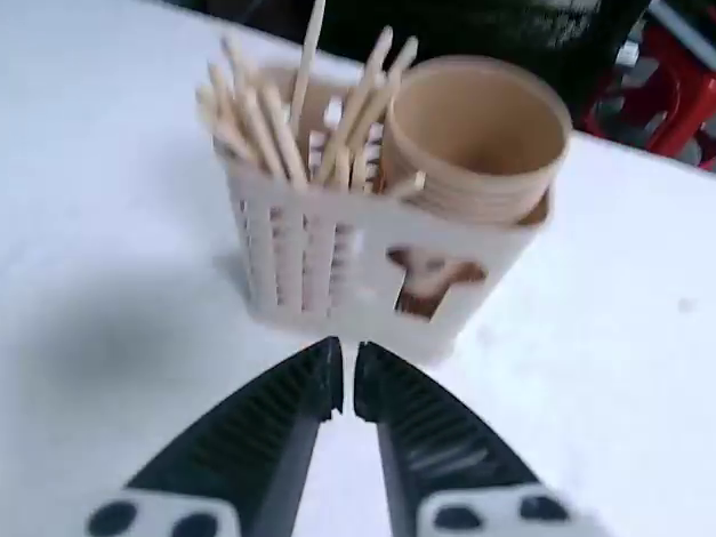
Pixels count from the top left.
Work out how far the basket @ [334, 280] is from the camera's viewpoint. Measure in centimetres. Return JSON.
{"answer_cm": 27.9}

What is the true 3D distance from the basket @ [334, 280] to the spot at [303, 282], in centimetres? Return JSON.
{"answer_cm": 2.1}

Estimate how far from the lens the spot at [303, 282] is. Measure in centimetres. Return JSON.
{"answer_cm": 29.0}

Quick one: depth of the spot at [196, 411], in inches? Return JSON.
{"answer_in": 12.3}

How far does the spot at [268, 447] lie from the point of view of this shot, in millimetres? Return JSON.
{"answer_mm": 94}

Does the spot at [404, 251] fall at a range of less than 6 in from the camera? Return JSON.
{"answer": false}

